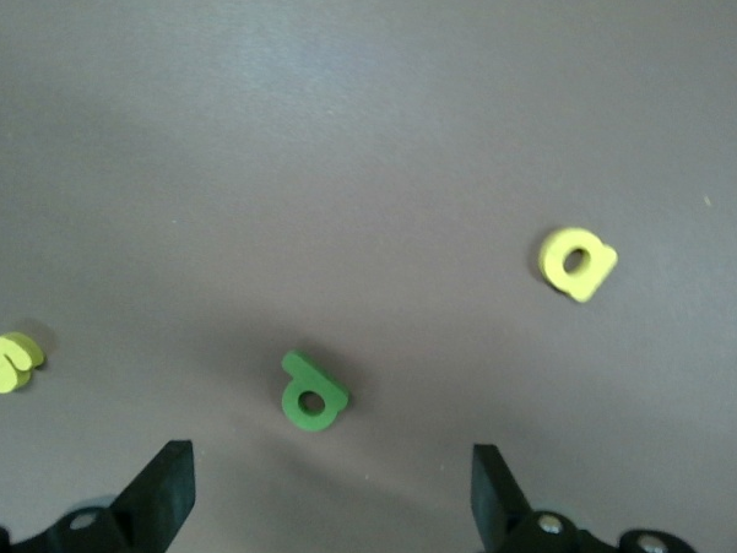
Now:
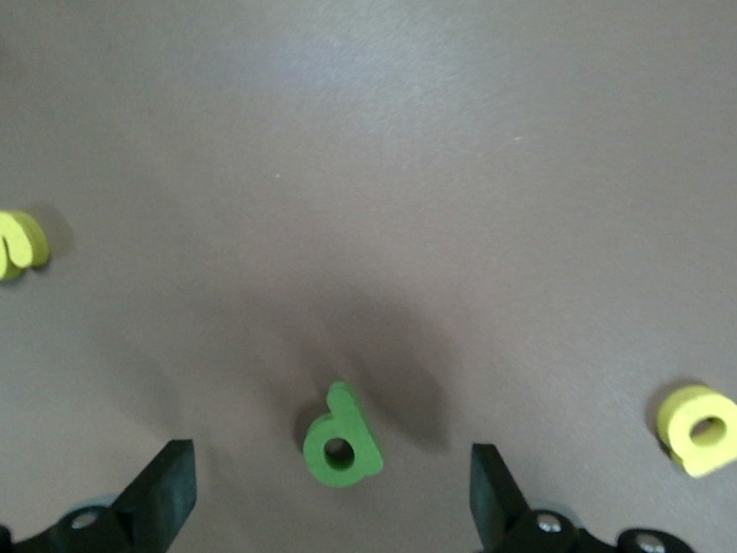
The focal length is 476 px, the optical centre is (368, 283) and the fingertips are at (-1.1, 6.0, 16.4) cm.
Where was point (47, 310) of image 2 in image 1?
[60, 395]
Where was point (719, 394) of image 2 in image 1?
[573, 228]
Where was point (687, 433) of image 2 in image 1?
[562, 269]
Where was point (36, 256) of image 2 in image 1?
[34, 359]
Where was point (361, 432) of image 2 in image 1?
[320, 381]
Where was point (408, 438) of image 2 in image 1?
[365, 371]
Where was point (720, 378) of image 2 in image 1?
[572, 216]
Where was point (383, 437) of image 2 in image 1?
[342, 377]
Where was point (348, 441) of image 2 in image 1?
[313, 391]
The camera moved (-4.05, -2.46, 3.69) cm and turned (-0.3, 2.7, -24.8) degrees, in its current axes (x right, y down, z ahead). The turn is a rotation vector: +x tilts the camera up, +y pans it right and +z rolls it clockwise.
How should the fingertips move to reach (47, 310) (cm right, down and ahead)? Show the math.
Same point in image 1: (60, 395)
Lens distortion: small
Corrected for the turn = (60, 395) rotated by (0.3, -2.7, 24.8) degrees = (9, 247)
Parallax in y = 247 − 310 = -63 px
Pixels from centre = 247 − 283 = -36 px
Depth = (focal length × move down − pixels from centre × move ahead) / parallax = (476 × (-2.46) − (-36) × 3.69) / (-63) = (-1170.96 − (-132.84)) / (-63) = -1038.12 / (-63) = 16.5 cm
Right of the camera ≈ -11.3 cm
Down from the camera ≈ 0.9 cm
From the fingertips = (right, down, depth) − fingertips = (-11.3, 0.9, 16.5) − (-1.1, 6.0, 16.4) = (-10.2, -5.1, 0.1) cm
Would the fingertips close on that exact spot? no
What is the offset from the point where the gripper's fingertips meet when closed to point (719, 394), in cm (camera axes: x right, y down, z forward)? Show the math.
Same point in image 1: (573, 228)
Lens distortion: small
Corrected for the turn = (573, 228) rotated by (0.3, -2.7, 24.8) degrees = (552, 311)
Parallax in x = 552 − 719 = -167 px
Pixels from centre = 552 − 368 = 184 px
Depth = (focal length × move right − pixels from centre × move ahead) / parallax = (476 × (-4.05) − 184 × 3.69) / (-167) = (-1927.8 − 678.96) / (-167) = -2606.76 / (-167) = 15.6 cm
Right of the camera = (x − centre x) × depth / focal length = (719 − 368) × 15.6 / 476 = 11.5 cm
Down from the camera = (y − centre y) × depth / focal length = (394 − 283) × 15.6 / 476 = 3.6 cm
From the fingertips = (right, down, depth) − fingertips = (11.5, 3.6, 15.6) − (-1.1, 6.0, 16.4) = (12.6, -2.4, -0.8) cm
Would the fingertips close on that exact spot? no
